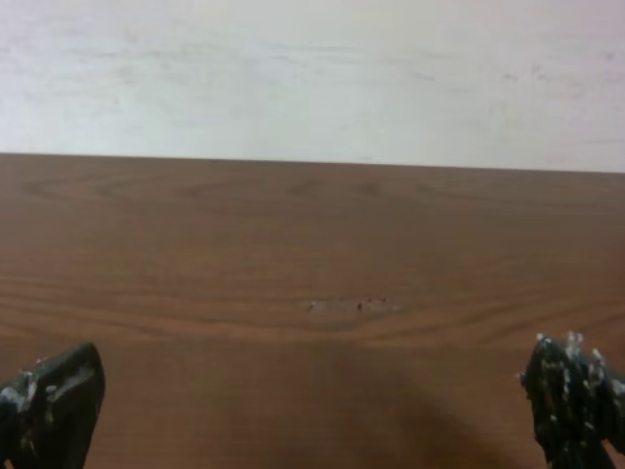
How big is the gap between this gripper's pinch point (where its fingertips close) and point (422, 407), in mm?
217

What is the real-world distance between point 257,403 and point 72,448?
20.7 centimetres

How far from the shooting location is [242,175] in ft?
1.872

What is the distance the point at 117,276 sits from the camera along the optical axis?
38.1 centimetres

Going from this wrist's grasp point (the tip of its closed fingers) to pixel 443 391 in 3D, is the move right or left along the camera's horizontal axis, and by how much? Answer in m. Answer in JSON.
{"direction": "right", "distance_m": 0.092}

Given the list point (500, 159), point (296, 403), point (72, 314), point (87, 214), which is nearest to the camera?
point (296, 403)

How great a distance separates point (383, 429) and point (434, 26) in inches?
18.84

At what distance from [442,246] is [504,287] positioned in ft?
0.251

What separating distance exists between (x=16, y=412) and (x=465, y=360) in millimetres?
306

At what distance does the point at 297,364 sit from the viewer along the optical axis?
30.7 centimetres

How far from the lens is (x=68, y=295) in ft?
1.173

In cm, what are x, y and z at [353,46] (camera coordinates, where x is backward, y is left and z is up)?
(-53.9, -5.2, 24.1)

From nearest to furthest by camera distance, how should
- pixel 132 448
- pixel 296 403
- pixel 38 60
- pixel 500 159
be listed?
pixel 132 448 → pixel 296 403 → pixel 38 60 → pixel 500 159

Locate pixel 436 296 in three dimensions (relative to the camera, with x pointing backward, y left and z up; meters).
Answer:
(-0.378, -0.110, -0.055)

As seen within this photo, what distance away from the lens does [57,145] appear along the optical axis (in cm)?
59.3

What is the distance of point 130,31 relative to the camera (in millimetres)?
521

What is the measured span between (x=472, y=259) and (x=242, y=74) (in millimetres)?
366

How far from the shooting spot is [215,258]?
411mm

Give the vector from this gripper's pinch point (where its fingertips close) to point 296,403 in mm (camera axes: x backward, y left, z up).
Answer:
(-184, 9, -77)

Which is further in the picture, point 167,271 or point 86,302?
point 167,271

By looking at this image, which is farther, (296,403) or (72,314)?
(72,314)

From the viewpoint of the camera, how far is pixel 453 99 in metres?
0.577

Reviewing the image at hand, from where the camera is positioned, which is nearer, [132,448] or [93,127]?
[132,448]

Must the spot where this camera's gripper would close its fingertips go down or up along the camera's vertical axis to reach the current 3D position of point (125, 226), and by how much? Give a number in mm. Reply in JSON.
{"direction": "up", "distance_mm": 44}

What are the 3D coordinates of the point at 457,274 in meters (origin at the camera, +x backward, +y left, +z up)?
(-0.407, -0.139, -0.038)

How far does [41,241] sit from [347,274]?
1.016ft

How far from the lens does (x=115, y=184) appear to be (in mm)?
532
